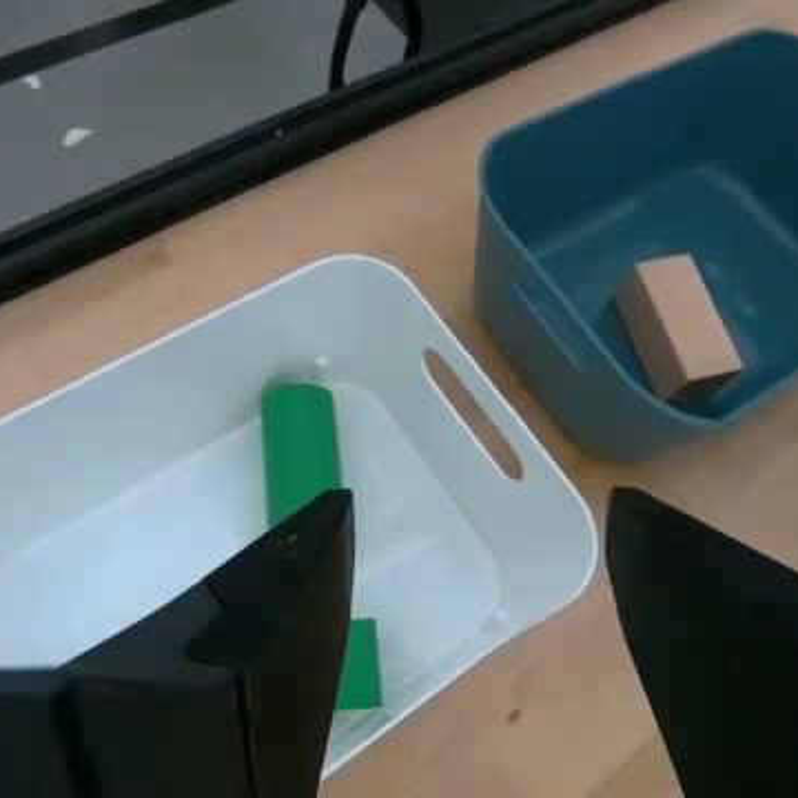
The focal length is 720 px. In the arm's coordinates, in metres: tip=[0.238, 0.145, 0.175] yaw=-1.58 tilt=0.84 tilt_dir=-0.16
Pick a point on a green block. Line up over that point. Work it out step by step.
Green block: pixel (362, 683)
Spot straight below the gripper: (367, 669)
Gap right in the picture ~ -0.001 m
Gap up in the picture ~ -0.005 m
Picture right, in the arm's axes = (cos(yaw), sin(yaw)) = (cos(-1.58), sin(-1.58)) = (-0.009, -1.000)
Picture up, in the arm's axes = (-sin(yaw), cos(yaw)) = (1.000, -0.009)
Move = gap right * picture right + gap up * picture up = -0.001 * (-0.009, -1.000) + (-0.005) * (1.000, -0.009) = (-0.005, 0.001) m
Target = tip + move = (0.238, 0.145) + (-0.005, 0.001) = (0.233, 0.146) m
Distance to move = sqrt((-0.005)**2 + 0.001**2) = 0.005 m
Lined up already (within 0.02 m)? 0.005 < 0.02, so yes
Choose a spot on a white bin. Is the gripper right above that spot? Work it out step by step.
White bin: pixel (27, 539)
Spot straight below the gripper: (367, 669)
Gap right in the picture ~ -0.128 m
Gap up in the picture ~ 0.046 m
Picture right, in the arm's axes = (cos(yaw), sin(yaw)) = (cos(-1.58), sin(-1.58)) = (-0.009, -1.000)
Picture up, in the arm's axes = (-sin(yaw), cos(yaw)) = (1.000, -0.009)
Move = gap right * picture right + gap up * picture up = -0.128 * (-0.009, -1.000) + 0.046 * (1.000, -0.009) = (0.047, 0.128) m
Target = tip + move = (0.238, 0.145) + (0.047, 0.128) = (0.285, 0.273) m
Distance to move = sqrt(0.047**2 + 0.128**2) = 0.136 m
Lined up (within 0.02 m)? 0.136 >= 0.02, so no
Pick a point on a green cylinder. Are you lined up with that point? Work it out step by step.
Green cylinder: pixel (298, 402)
Spot straight below the gripper: (367, 669)
Gap right in the picture ~ -0.031 m
Gap up in the picture ~ 0.101 m
Picture right, in the arm's axes = (cos(yaw), sin(yaw)) = (cos(-1.58), sin(-1.58)) = (-0.009, -1.000)
Picture up, in the arm's axes = (-sin(yaw), cos(yaw)) = (1.000, -0.009)
Move = gap right * picture right + gap up * picture up = -0.031 * (-0.009, -1.000) + 0.101 * (1.000, -0.009) = (0.101, 0.030) m
Target = tip + move = (0.238, 0.145) + (0.101, 0.030) = (0.339, 0.175) m
Distance to move = sqrt(0.101**2 + 0.030**2) = 0.105 m
Lined up (within 0.02 m)? 0.105 >= 0.02, so no
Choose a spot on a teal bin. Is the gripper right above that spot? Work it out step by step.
Teal bin: pixel (692, 165)
Spot straight below the gripper: (367, 669)
Gap right in the picture ~ 0.170 m
Gap up in the picture ~ 0.263 m
Picture right, in the arm's axes = (cos(yaw), sin(yaw)) = (cos(-1.58), sin(-1.58)) = (-0.009, -1.000)
Picture up, in the arm's axes = (-sin(yaw), cos(yaw)) = (1.000, -0.009)
Move = gap right * picture right + gap up * picture up = 0.170 * (-0.009, -1.000) + 0.263 * (1.000, -0.009) = (0.261, -0.172) m
Target = tip + move = (0.238, 0.145) + (0.261, -0.172) = (0.499, -0.027) m
Distance to move = sqrt(0.261**2 + (-0.172)**2) = 0.313 m
Lined up (within 0.02 m)? 0.313 >= 0.02, so no
